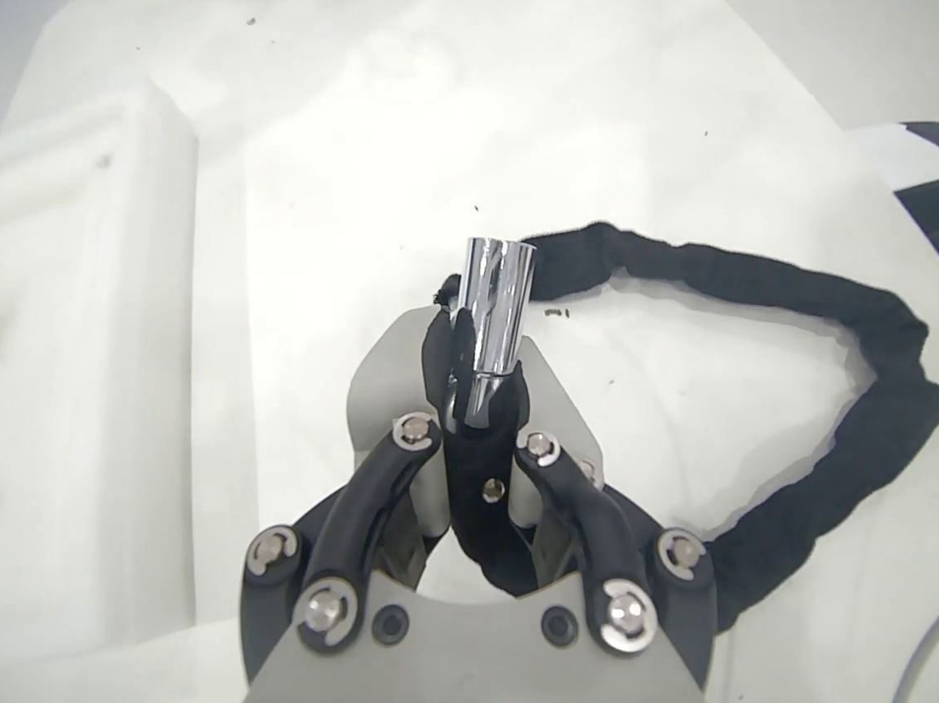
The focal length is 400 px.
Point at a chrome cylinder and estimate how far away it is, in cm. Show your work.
Pixel: (498, 270)
Edges: (472, 426), (503, 240)
Apparent span = √((503 - 472)² + (426 - 240)²) = 189 px
Physical span ≈ 5.2 cm
Distance from the camera = focal length × physical span / apparent span = 400 × 5.2 / 189 = 11.0 cm
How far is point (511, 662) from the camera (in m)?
0.06
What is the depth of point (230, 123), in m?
0.26
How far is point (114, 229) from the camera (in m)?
0.19
